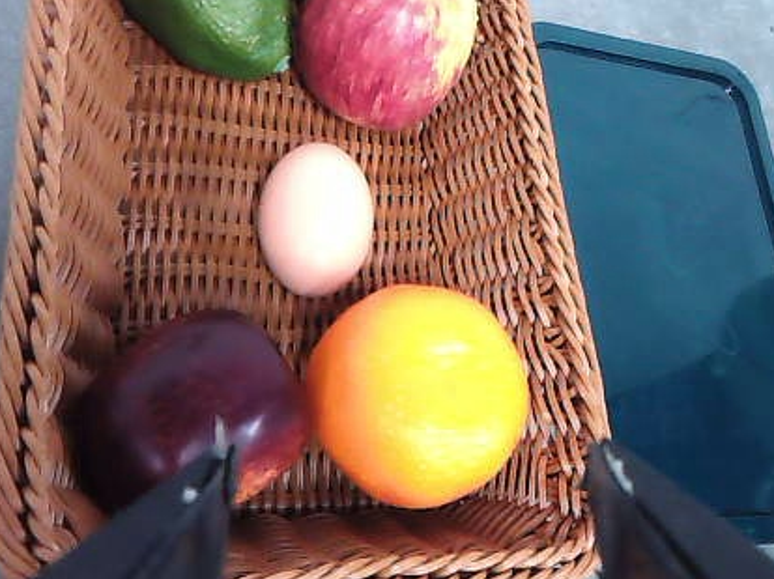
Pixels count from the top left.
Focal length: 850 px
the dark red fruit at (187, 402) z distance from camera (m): 0.242
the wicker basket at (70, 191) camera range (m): 0.272
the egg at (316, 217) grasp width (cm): 4.2
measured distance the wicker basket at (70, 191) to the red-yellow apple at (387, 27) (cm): 12.9
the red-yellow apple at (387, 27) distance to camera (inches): 12.6
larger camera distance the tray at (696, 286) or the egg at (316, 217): tray
